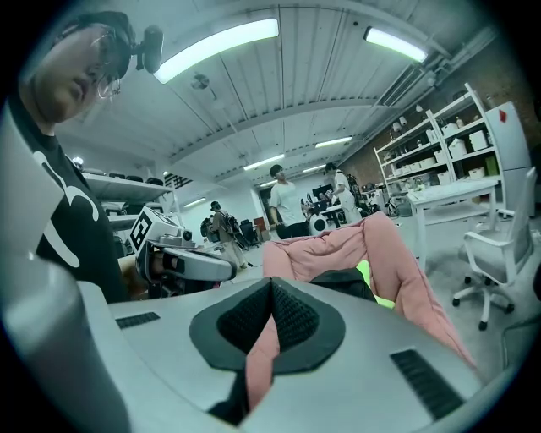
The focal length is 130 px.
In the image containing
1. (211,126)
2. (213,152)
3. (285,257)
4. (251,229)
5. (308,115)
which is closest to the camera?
(285,257)

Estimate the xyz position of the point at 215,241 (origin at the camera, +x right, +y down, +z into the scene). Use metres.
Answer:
(-1.352, 0.623, 2.850)

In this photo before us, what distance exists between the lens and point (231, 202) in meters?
4.59

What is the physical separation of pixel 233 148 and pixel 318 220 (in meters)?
2.72

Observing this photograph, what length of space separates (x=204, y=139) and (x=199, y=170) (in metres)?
1.46

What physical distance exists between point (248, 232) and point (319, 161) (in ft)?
12.60

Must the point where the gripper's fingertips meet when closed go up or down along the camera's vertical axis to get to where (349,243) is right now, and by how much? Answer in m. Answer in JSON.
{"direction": "down", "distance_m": 0.076}

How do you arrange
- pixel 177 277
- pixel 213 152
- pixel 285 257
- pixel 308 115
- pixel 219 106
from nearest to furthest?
pixel 177 277 → pixel 285 257 → pixel 219 106 → pixel 308 115 → pixel 213 152

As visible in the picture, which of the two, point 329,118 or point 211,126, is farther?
point 329,118

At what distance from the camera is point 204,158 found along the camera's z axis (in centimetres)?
298.2

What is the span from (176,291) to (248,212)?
4488 mm

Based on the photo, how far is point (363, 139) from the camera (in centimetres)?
372.2

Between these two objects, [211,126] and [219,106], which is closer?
[219,106]

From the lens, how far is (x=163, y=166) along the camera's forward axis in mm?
2210

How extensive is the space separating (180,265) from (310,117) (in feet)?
11.58

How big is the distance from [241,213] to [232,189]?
0.96 m

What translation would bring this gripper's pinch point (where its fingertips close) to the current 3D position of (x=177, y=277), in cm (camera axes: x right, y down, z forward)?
(-12.6, 3.5, 3.7)

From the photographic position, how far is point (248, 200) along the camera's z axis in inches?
177.99

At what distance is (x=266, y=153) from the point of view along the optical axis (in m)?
3.83

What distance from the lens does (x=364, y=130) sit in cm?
329.3

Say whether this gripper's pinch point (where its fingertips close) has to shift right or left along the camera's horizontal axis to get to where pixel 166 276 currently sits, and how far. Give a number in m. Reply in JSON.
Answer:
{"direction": "left", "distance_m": 0.147}

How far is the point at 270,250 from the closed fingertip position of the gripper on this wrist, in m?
0.55

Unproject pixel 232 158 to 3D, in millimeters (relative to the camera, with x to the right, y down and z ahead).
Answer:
(-1166, -1687, 3525)

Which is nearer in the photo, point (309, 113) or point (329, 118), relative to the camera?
point (309, 113)

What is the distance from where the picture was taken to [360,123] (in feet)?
9.41

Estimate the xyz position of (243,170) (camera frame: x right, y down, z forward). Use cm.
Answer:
(-101.1, -156.2, 424.5)

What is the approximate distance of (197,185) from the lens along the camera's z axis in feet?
14.21
